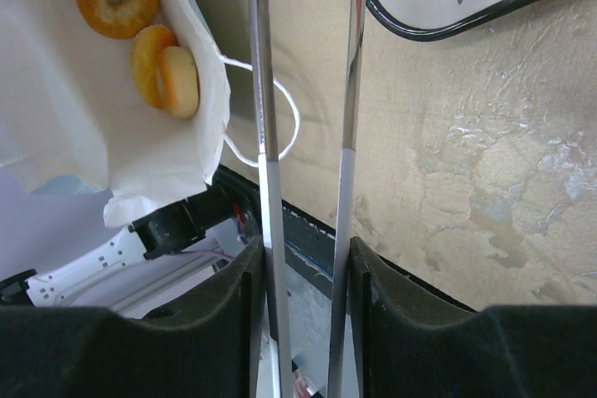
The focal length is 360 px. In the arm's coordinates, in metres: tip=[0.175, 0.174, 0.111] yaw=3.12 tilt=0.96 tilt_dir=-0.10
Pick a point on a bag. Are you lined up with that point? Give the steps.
Bag: at (81, 140)
Going straight down, the gripper lands at: (464, 151)
Offset right in the picture ~ -0.307 m
Offset up in the picture ~ -0.105 m (as if seen from straight overhead; perspective puts the point's pixel above the landing spot)
Picture right, in the arm's axes = (cos(yaw), sin(yaw)) = (cos(3.12), sin(3.12)) = (-1.000, 0.022)
Picture up, in the arm's axes = (-sin(yaw), cos(yaw)) = (-0.022, -1.000)
Move = offset right * picture right + offset up * picture up = -0.307 * (-1.000, 0.022) + (-0.105) * (-0.022, -1.000) = (0.309, 0.098) m
Target = tip + move = (0.175, 0.174) + (0.309, 0.098) = (0.484, 0.272) m
Length of the move = sqrt(0.309**2 + 0.098**2) = 0.324 m
Lined up (within 0.02 m)? 0.324 >= 0.02, so no
